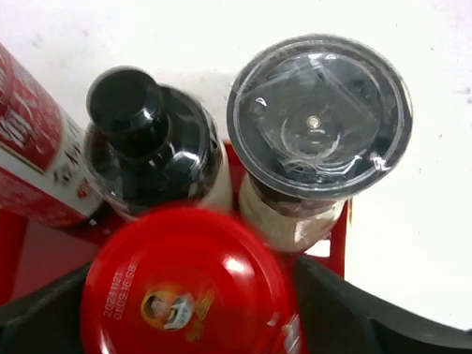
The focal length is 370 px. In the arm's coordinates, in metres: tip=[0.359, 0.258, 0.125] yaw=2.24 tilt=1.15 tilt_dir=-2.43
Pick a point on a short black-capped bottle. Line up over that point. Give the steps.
Short black-capped bottle: at (154, 153)
Where the gripper would land: (199, 267)
Gap right in the image ≈ -0.013 m
Gap up in the image ≈ 0.041 m
Image right, in the arm's axes = (cos(yaw), sin(yaw)) = (cos(2.24), sin(2.24)) = (-0.620, 0.784)
Image up, in the arm's axes = (-sin(yaw), cos(yaw)) = (-0.784, -0.620)
Move = gap right · image right + gap up · image up = -0.013 · (-0.620, 0.784) + 0.041 · (-0.784, -0.620) = (-0.024, -0.036) m
New position = tip + move = (0.359, 0.258) + (-0.024, -0.036) = (0.335, 0.222) m
Distance to move = √((-0.024)² + (-0.036)²) = 0.043 m
Lined up to begin with (within 0.02 m)? 0.043 ≥ 0.02, so no
